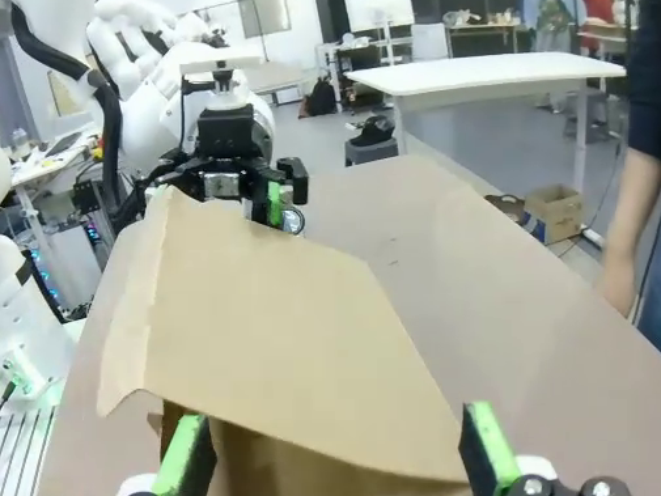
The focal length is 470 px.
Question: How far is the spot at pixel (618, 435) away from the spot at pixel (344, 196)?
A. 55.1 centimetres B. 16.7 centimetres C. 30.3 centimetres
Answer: A.

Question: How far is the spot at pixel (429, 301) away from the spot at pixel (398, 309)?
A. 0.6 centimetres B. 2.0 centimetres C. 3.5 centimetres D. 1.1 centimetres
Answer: C.

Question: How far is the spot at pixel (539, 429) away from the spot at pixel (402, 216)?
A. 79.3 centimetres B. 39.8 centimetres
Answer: B.

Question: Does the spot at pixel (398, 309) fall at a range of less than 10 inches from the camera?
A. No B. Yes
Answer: A.

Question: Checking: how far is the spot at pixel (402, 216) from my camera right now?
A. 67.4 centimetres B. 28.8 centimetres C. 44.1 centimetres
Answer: A.

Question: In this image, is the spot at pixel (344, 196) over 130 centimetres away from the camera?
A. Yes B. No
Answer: B.

